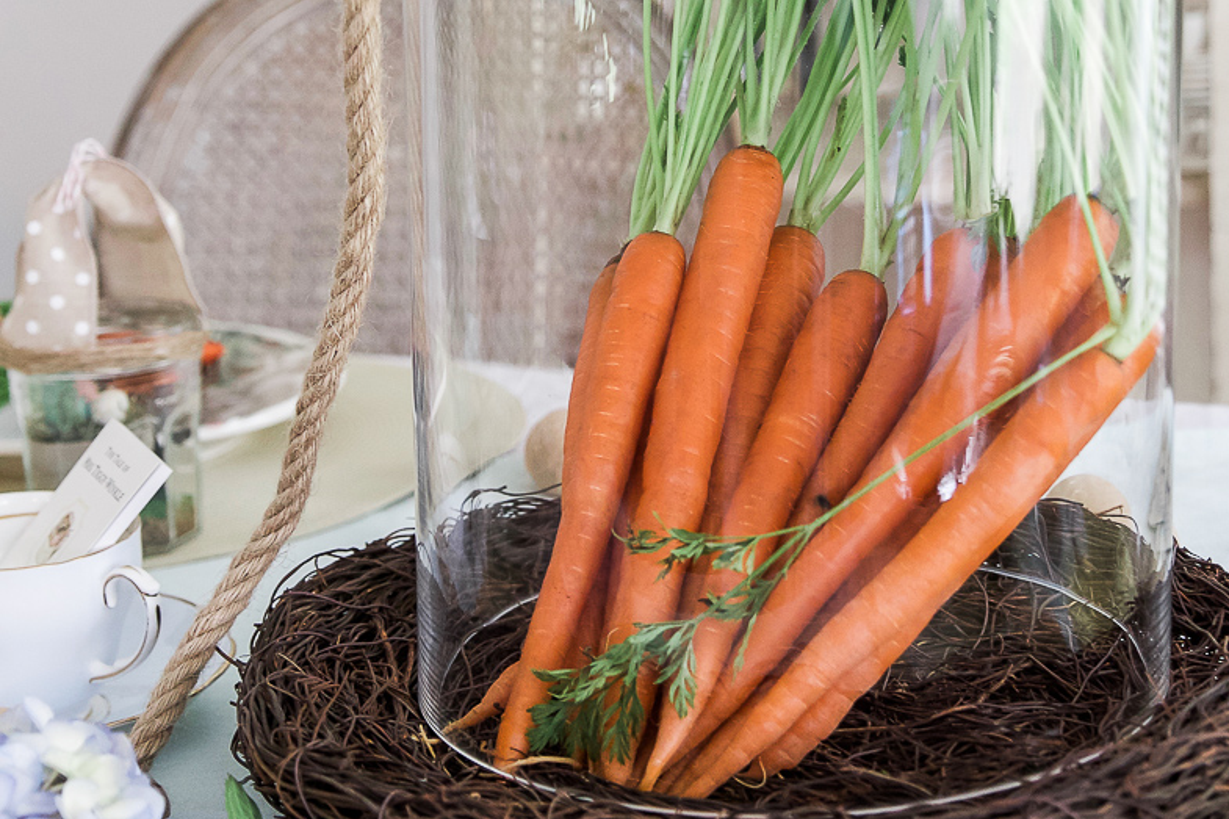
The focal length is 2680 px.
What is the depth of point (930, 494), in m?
0.77
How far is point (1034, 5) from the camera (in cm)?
79.7
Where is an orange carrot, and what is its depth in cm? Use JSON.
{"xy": [699, 382], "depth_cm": 79.1}
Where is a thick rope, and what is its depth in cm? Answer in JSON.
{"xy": [367, 3], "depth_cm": 80.3}
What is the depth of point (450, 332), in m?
0.89
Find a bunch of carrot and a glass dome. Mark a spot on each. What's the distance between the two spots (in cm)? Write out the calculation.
Bunch of carrot: pixel (794, 476), depth ≈ 77.6 cm
Glass dome: pixel (789, 154), depth ≈ 81.7 cm
Gap in the image plane ≈ 9.2 cm
Depth gap = 81.7 − 77.6 = 4.1 cm
Straight-line distance = √(gap in the image plane² + depth gap²) = √(9.2² + 4.1²) = 10.1 cm
